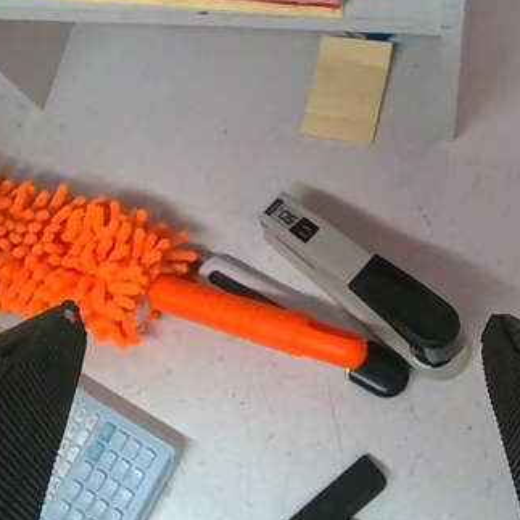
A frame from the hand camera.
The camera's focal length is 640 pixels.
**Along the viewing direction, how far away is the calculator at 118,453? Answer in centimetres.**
38.8

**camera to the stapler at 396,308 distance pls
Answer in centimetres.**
34.1

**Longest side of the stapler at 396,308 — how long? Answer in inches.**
6.0

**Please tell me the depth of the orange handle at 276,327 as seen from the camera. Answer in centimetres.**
37.0

